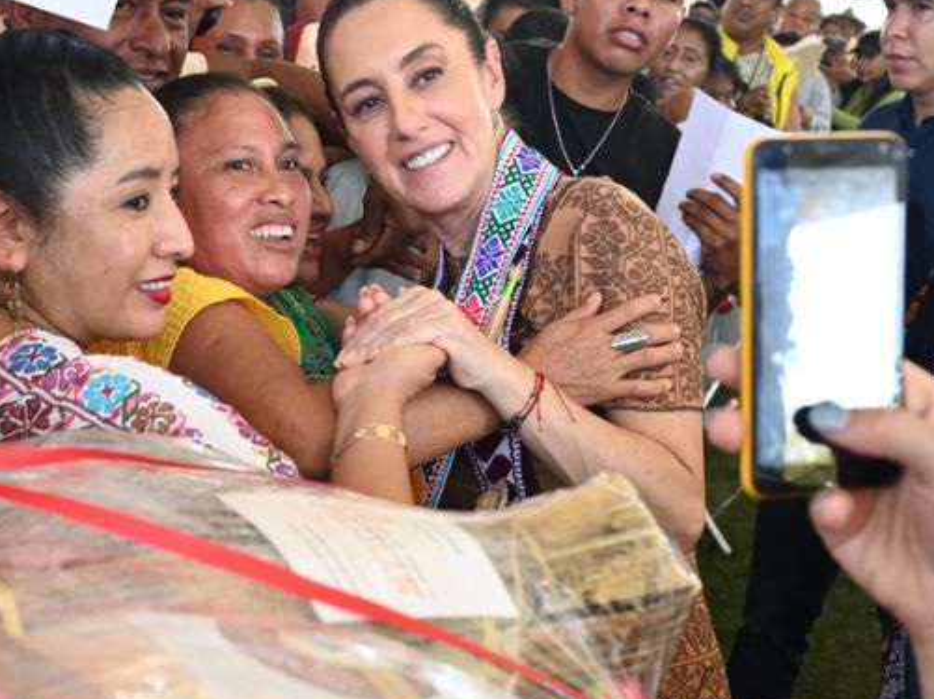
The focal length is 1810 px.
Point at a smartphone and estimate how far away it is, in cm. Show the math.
Position in the image: (819, 302)
Edge pixels: (802, 494), (832, 137)
Apparent span = √((832 − 802)² + (494 − 137)²) = 358 px
Real span ≈ 16.3 cm
Depth = focal length × real span / apparent span = 1810 × 16.3 / 358 = 82.4 cm
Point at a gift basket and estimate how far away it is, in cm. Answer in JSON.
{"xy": [116, 657], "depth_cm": 66.6}
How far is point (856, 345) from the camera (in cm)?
82.5
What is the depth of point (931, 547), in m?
0.89
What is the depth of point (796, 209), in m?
0.82
